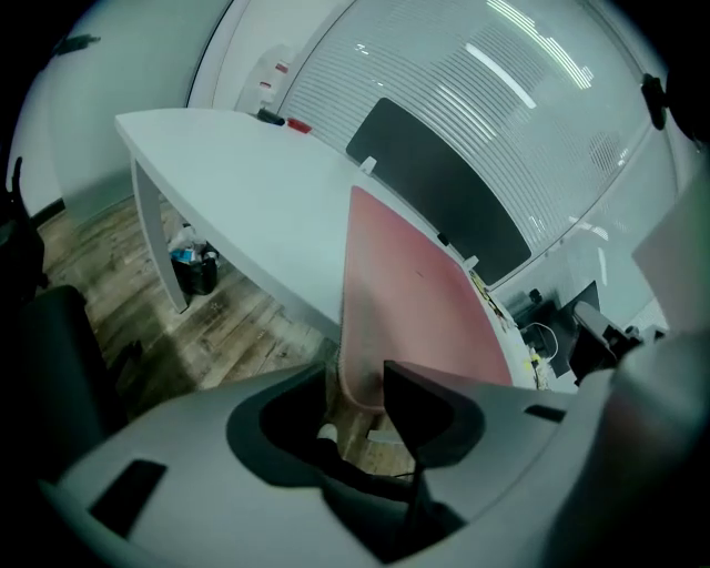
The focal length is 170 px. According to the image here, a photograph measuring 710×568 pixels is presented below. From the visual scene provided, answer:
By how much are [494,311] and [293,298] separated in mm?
694

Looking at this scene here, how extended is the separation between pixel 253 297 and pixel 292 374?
35.71 inches

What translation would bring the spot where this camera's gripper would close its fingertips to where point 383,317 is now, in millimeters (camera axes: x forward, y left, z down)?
(36, -16, -23)

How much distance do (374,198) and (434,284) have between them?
0.805 ft

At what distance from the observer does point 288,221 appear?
0.487ft

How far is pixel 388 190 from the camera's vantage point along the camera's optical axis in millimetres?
552

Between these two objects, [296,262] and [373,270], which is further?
[373,270]

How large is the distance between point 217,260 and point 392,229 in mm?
812

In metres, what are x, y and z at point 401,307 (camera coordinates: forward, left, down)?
(0.165, -0.045, 0.024)

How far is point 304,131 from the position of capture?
470 millimetres

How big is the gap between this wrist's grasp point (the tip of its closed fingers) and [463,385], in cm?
6.7

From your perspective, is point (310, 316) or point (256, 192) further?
point (256, 192)

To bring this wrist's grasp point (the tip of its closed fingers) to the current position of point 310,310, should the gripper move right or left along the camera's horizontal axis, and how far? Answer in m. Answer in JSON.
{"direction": "left", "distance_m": 0.040}

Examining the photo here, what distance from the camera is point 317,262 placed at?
13.9 centimetres

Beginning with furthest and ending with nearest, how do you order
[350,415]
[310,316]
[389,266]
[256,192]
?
1. [350,415]
2. [389,266]
3. [256,192]
4. [310,316]

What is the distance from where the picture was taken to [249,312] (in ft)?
2.488

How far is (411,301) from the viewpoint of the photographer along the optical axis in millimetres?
184

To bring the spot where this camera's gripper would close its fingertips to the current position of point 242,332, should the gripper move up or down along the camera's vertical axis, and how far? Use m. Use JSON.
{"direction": "down", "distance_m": 0.175}

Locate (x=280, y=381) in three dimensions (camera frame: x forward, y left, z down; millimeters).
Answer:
(63, 33, 42)

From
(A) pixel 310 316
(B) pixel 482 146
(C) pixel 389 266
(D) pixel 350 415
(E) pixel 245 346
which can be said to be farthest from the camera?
(D) pixel 350 415

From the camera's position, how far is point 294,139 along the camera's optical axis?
35.4 cm

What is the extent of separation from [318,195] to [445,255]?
400mm

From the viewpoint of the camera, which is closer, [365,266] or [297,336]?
[365,266]

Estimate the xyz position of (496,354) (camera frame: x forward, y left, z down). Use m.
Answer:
(0.266, -0.284, 0.143)

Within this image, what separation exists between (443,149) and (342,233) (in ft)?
1.719

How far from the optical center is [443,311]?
0.222 metres

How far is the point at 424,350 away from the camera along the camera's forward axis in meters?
0.144
